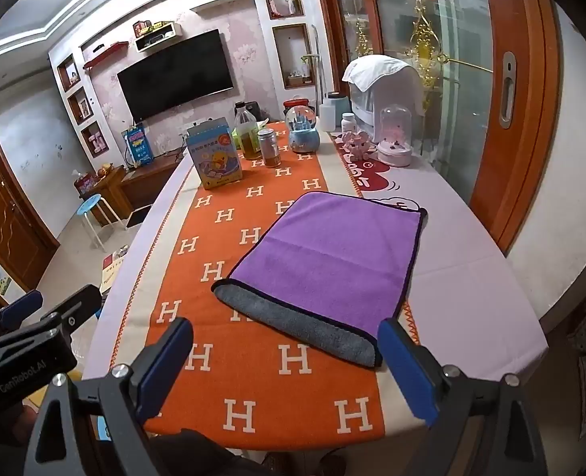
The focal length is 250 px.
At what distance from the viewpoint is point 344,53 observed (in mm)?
1282

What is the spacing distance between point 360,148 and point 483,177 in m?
0.358

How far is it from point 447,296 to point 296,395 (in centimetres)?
28.1

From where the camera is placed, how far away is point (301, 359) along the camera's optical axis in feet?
1.013

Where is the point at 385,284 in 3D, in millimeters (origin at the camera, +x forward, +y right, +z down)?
(370, 149, 74)

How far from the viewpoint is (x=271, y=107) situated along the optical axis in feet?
6.933

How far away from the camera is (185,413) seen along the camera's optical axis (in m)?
0.259

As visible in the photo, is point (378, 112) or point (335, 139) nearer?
point (378, 112)

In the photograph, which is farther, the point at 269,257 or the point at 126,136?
the point at 126,136

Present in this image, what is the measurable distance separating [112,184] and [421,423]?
2.801 m

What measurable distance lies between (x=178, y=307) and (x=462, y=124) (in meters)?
0.952

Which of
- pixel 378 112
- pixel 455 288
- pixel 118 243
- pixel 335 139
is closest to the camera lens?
pixel 455 288

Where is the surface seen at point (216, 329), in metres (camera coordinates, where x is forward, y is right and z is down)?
(0.361, -0.123, 0.146)

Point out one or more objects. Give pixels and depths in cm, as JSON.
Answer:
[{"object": "counter", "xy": [481, 288], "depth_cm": 33.1}]

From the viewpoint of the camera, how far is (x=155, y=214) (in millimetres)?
657

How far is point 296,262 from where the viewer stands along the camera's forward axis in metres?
0.432

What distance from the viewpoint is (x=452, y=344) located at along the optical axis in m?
0.278

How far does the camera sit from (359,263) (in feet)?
1.347
